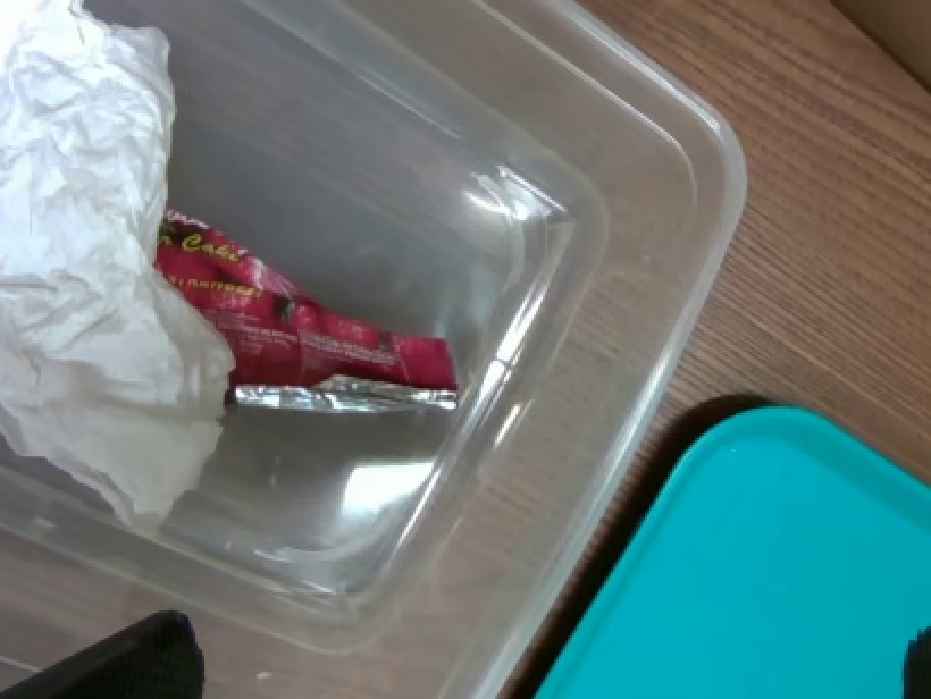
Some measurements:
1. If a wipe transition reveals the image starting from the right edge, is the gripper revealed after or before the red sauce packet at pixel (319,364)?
before
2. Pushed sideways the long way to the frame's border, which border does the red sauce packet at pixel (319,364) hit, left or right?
right
